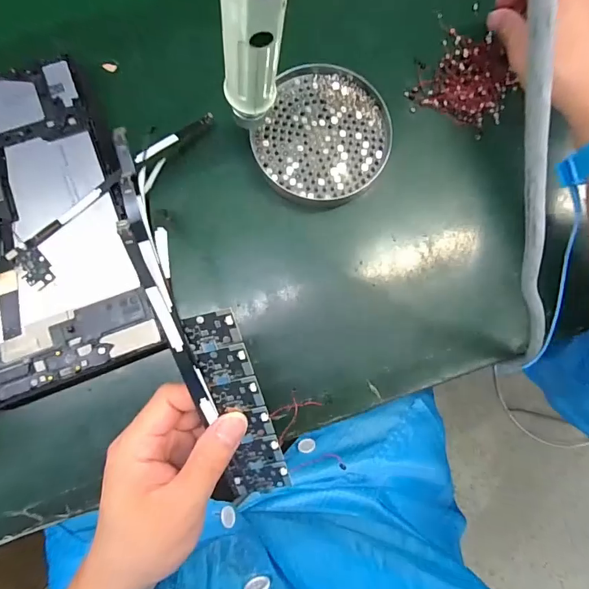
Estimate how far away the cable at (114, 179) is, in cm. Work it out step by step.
Endpoints: (6, 255), (212, 115)
Actual size ≈ 19.0 cm
Size in pixels = sqrt((212 - 6)^2 + (255 - 115)^2) = 249 px
Focal length ≈ 400 px
Depth = focal length * actual size / size in pixels = 400 * 19.0 / 249 = 30.5 cm
